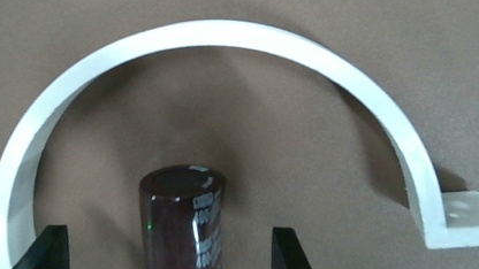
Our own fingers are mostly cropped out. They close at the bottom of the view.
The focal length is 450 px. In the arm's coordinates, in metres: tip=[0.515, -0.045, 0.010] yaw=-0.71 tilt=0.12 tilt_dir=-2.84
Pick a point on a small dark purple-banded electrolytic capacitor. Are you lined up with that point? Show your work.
Small dark purple-banded electrolytic capacitor: pixel (179, 196)
Spot straight below the gripper: (169, 259)
Gap right in the picture ~ 0.006 m
Gap up in the picture ~ 0.029 m
Picture right, in the arm's axes = (cos(yaw), sin(yaw)) = (cos(-0.71), sin(-0.71)) = (0.758, -0.652)
Picture up, in the arm's axes = (-sin(yaw), cos(yaw)) = (0.652, 0.758)
Move = gap right * picture right + gap up * picture up = 0.006 * (0.758, -0.652) + 0.029 * (0.652, 0.758) = (0.023, 0.018) m
Goal = tip + move = (0.515, -0.045) + (0.023, 0.018) = (0.538, -0.027) m
Length of the move = sqrt(0.023**2 + 0.018**2) = 0.029 m
Lined up (within 0.02 m)? 0.029 >= 0.02, so no
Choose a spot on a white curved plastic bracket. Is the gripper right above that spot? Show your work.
White curved plastic bracket: pixel (458, 218)
Spot straight below the gripper: (169, 259)
Gap right in the picture ~ 0.101 m
Gap up in the picture ~ 0.019 m
Picture right, in the arm's axes = (cos(yaw), sin(yaw)) = (cos(-0.71), sin(-0.71)) = (0.758, -0.652)
Picture up, in the arm's axes = (-sin(yaw), cos(yaw)) = (0.652, 0.758)
Move = gap right * picture right + gap up * picture up = 0.101 * (0.758, -0.652) + 0.019 * (0.652, 0.758) = (0.089, -0.051) m
Goal = tip + move = (0.515, -0.045) + (0.089, -0.051) = (0.604, -0.096) m
Length of the move = sqrt(0.089**2 + (-0.051)**2) = 0.103 m
Lined up (within 0.02 m)? 0.103 >= 0.02, so no
